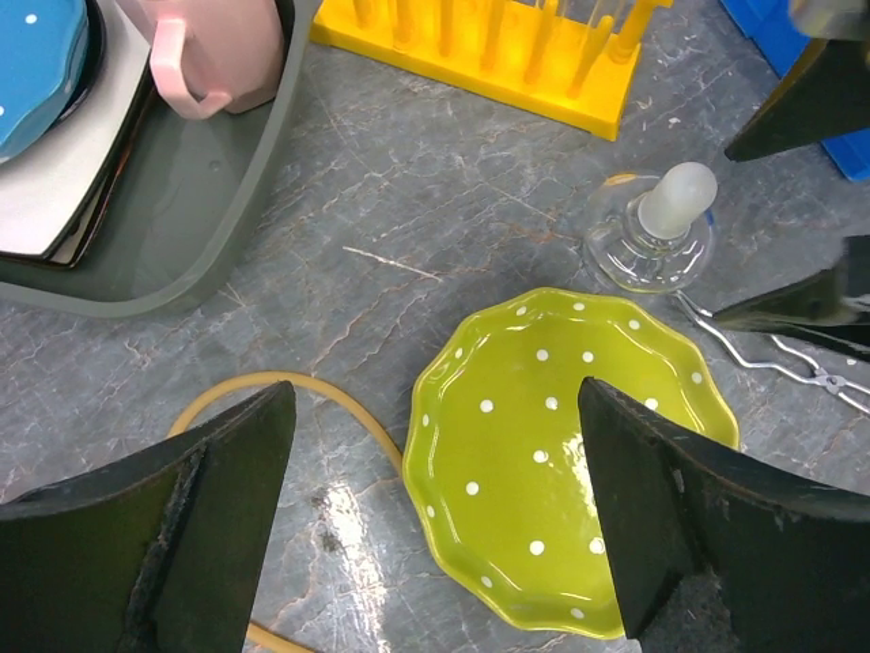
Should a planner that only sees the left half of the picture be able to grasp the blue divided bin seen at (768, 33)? no
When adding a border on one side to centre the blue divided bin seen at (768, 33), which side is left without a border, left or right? left
